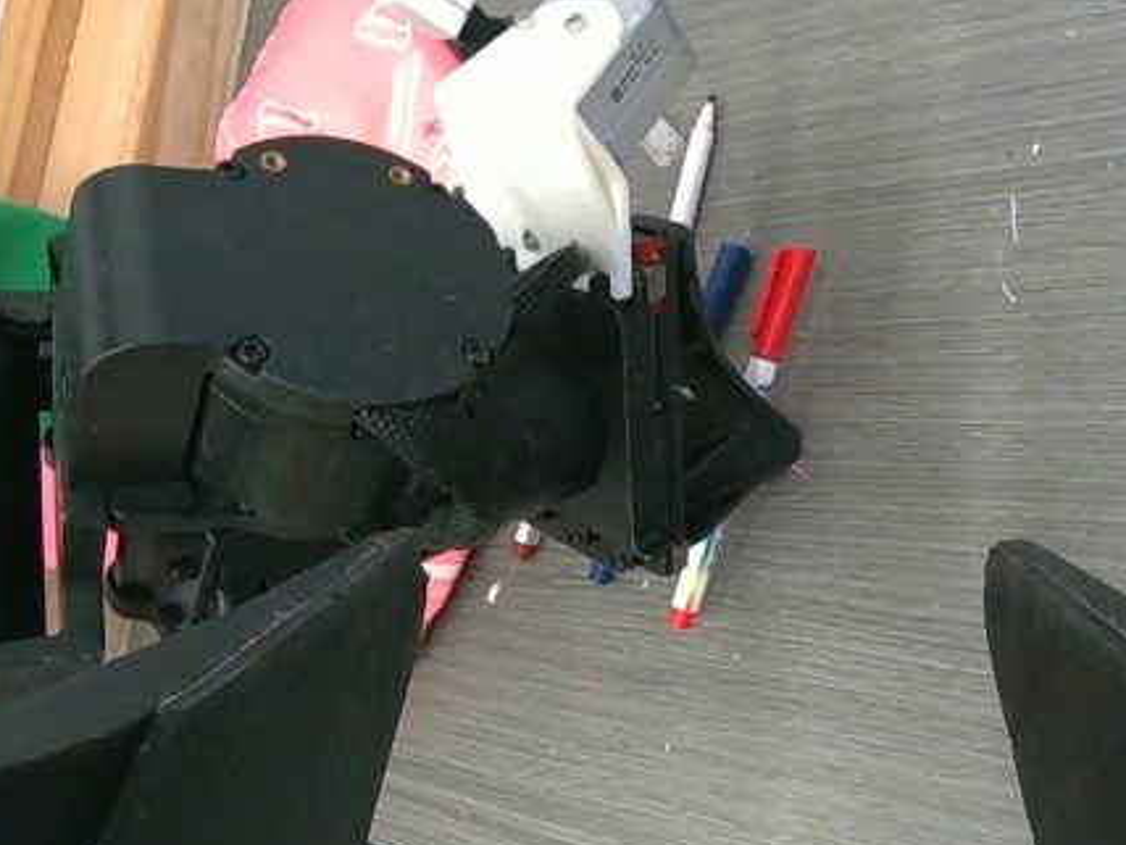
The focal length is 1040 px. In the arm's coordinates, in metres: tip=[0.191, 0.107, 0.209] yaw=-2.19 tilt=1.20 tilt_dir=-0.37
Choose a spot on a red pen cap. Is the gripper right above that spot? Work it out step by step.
Red pen cap: at (790, 267)
Where the gripper would land: (1059, 628)
Offset right in the image ≈ -0.078 m
Offset up in the image ≈ 0.129 m
Image right, in the arm's axes = (cos(yaw), sin(yaw)) = (cos(-2.19), sin(-2.19)) = (-0.580, -0.814)
Image up, in the arm's axes = (-sin(yaw), cos(yaw)) = (0.814, -0.580)
Move = offset right × image right + offset up × image up = -0.078 × (-0.580, -0.814) + 0.129 × (0.814, -0.580) = (0.150, -0.011) m
Goal = tip + move = (0.191, 0.107) + (0.150, -0.011) = (0.341, 0.096) m
Length of the move = √(0.150² + (-0.011)²) = 0.150 m
Lined up (within 0.02 m)? 0.150 ≥ 0.02, so no
